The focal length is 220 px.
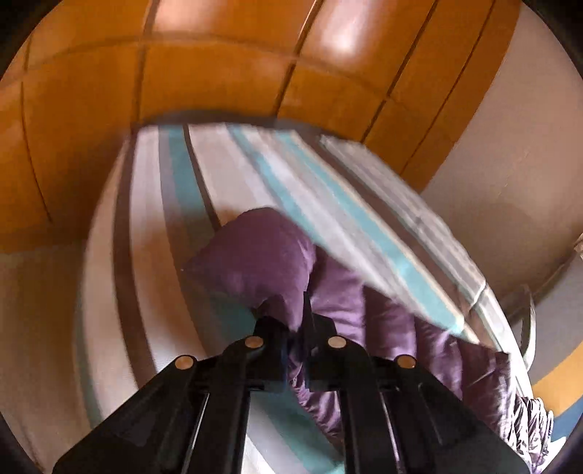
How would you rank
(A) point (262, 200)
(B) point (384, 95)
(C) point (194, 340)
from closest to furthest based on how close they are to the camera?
(C) point (194, 340), (A) point (262, 200), (B) point (384, 95)

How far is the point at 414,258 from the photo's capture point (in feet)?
0.832

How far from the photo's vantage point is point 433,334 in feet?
0.495

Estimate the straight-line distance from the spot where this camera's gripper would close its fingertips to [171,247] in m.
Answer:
0.096

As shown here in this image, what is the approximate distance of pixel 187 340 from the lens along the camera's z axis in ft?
0.359

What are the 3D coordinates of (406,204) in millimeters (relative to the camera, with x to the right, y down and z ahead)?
(207, -68, 361)

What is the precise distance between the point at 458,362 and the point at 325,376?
0.558ft

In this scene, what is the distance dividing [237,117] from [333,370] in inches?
18.01

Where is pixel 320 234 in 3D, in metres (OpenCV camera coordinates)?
(0.028, -0.008, 0.218)

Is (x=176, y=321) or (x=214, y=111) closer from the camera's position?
(x=176, y=321)

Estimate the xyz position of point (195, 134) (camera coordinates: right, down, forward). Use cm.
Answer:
(-14.1, -16.0, 28.3)

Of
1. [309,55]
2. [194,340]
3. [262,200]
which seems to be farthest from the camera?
[309,55]

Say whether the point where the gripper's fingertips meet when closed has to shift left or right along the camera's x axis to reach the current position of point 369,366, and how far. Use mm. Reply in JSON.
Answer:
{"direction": "right", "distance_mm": 26}

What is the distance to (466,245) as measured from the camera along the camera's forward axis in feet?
3.338

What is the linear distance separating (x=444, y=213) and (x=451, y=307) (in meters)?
1.228

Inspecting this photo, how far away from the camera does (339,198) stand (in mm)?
281

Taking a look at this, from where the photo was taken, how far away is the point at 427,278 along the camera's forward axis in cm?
23.9

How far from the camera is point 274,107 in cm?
55.7

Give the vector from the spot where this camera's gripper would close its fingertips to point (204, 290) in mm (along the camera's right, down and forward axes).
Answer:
(-56, -4, 6)

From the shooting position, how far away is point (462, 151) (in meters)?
0.985

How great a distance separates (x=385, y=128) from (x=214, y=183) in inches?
32.34

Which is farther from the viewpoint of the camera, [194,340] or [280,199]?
[280,199]

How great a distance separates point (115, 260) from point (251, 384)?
13.1 cm

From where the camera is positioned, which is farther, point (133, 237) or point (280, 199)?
point (280, 199)

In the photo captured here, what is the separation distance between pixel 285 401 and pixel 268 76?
0.644 meters

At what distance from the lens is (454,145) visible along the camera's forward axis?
1017 millimetres

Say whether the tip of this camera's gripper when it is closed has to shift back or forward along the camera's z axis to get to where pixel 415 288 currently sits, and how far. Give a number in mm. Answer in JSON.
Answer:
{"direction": "forward", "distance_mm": 87}
